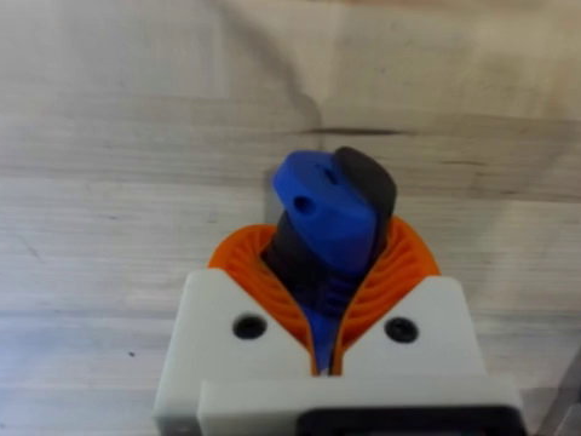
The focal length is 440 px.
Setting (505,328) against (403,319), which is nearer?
(403,319)

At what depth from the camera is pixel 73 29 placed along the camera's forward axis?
0.212 metres

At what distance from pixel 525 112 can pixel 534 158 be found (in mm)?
28

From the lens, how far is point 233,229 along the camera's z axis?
0.255 metres

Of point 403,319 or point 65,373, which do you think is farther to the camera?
point 65,373

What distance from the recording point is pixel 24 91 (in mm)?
223

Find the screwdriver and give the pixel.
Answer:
(324,218)

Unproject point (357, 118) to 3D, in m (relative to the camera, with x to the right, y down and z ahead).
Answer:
(0.035, -0.052, 0.230)

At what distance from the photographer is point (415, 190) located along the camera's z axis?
247 mm

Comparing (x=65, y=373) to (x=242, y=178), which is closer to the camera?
(x=242, y=178)

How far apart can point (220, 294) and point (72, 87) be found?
0.153 m

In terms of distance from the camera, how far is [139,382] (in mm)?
298

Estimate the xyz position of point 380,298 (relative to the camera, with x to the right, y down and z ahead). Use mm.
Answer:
(27, 24, 133)

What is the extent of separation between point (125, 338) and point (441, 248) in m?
0.203

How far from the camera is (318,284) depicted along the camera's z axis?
15.8cm

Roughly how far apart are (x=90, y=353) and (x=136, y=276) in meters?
0.066

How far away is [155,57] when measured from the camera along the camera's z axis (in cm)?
21.7

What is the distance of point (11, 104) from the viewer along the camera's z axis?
0.741ft
